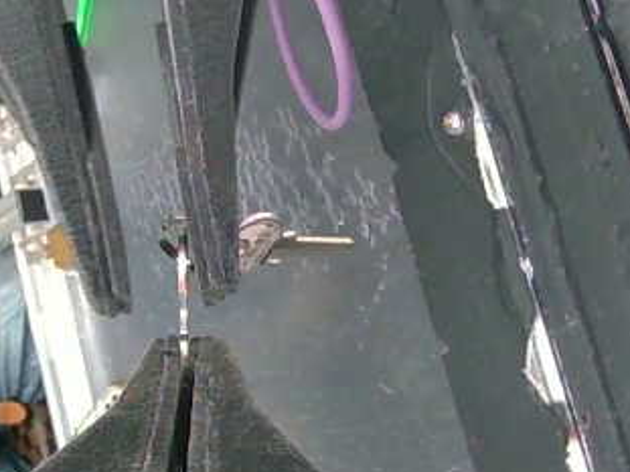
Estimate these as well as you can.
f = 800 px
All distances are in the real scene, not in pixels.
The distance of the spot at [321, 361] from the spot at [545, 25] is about 23.4 cm.
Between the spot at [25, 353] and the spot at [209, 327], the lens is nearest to the spot at [209, 327].
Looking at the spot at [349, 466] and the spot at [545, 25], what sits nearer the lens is the spot at [545, 25].
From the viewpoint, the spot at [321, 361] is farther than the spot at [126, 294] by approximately 36.0 cm.
